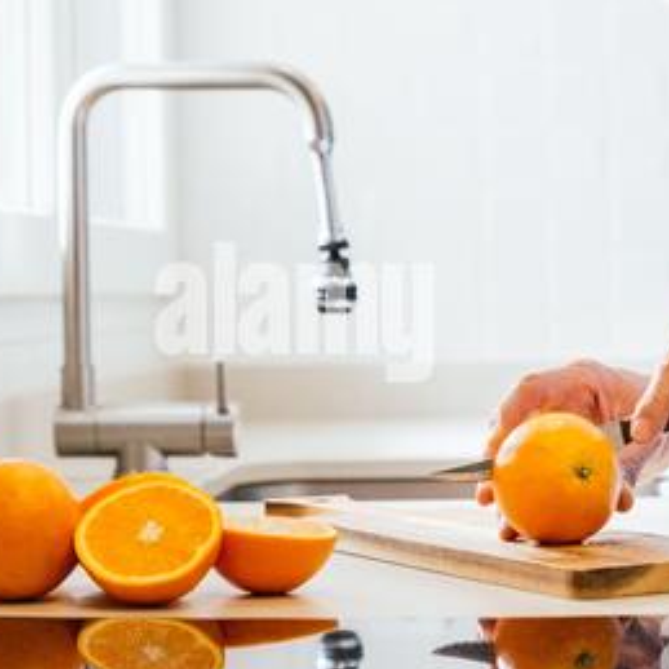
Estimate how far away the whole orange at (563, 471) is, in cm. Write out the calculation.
Endpoints: (555, 412), (555, 546)
Physical span ≈ 8.2 cm
Span in the image = 546 - 412 = 134 px
Focal length ≈ 1830 px
Depth = focal length × physical span / span in the image = 1830 × 8.2 / 134 = 112.0 cm
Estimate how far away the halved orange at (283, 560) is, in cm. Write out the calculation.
Endpoints: (218, 555), (332, 555)
Physical span ≈ 6.5 cm
Span in the image = 332 - 218 = 114 px
Depth = focal length × physical span / span in the image = 1830 × 6.5 / 114 = 104.3 cm
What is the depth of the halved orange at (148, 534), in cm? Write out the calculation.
Endpoints: (73, 540), (221, 540)
Physical span ≈ 8.4 cm
Span in the image = 221 - 73 = 148 px
Depth = focal length × physical span / span in the image = 1830 × 8.4 / 148 = 103.9 cm
